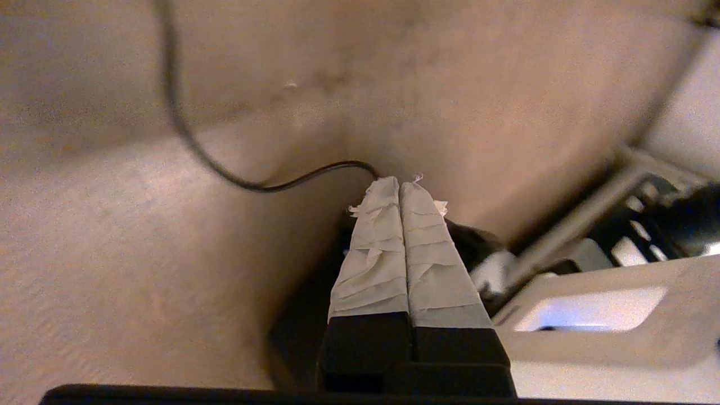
What is the distance between the camera and pixel (463, 188)?
(A) 43.7 cm
(B) 20.6 cm
(C) 92.5 cm

C

What is the depth value of pixel (251, 319)?
(A) 63.8 cm
(B) 33.4 cm

A

From the camera, how far is pixel (131, 117)?
(A) 36.8 cm
(B) 82.7 cm
(C) 55.1 cm
(D) 24.5 cm

A

what is distance of pixel (453, 27) to the camera
(A) 62.5 cm
(B) 90.5 cm
(C) 131.1 cm

A

Which is closer to where the photo was taken from, pixel (116, 118) or pixel (339, 145)?
(A) pixel (339, 145)
(B) pixel (116, 118)

B

